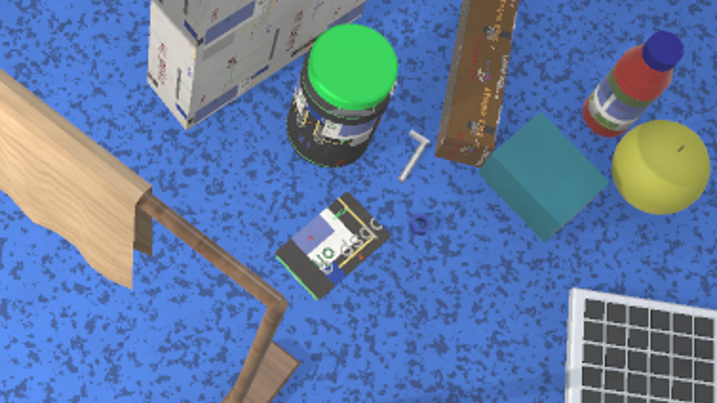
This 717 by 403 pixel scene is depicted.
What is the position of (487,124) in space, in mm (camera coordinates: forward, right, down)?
(1041, 108, -65)

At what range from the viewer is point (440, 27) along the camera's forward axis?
111.7cm

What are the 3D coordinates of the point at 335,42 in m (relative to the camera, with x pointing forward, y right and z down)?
(0.945, -0.017, -0.121)

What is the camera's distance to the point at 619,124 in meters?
1.082

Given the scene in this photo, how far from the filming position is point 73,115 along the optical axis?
1.026 meters

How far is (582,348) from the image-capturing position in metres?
1.020

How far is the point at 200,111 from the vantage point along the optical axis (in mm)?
1021

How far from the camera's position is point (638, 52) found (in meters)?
1.015

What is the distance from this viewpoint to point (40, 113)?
618 mm

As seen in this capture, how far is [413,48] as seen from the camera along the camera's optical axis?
3.626 feet

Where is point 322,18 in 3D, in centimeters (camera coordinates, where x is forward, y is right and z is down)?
(103.7, -3.0, -15.4)

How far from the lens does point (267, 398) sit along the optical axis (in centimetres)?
96.1
